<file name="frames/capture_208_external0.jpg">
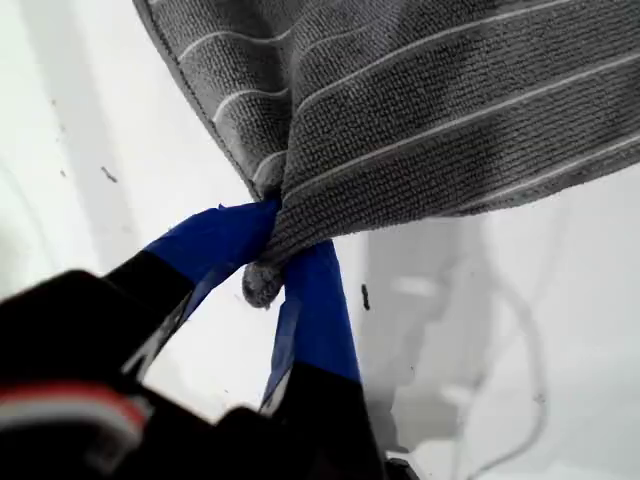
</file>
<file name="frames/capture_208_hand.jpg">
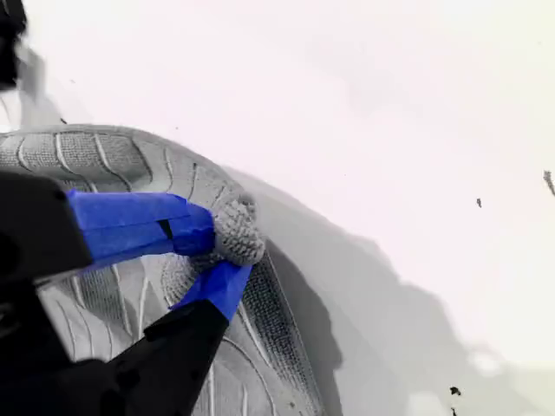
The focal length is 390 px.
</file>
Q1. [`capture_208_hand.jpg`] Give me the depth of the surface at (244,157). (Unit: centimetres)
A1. 20.9

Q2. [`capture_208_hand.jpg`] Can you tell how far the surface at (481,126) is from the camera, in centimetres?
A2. 14.2

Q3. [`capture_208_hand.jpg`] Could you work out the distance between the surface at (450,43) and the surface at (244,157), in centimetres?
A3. 10.9

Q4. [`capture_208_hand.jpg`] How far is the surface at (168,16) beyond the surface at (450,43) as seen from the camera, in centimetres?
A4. 10.2

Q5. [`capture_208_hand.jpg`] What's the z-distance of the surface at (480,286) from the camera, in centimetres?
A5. 14.4

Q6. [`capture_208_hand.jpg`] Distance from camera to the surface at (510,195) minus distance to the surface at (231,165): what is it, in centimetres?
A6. -7.7

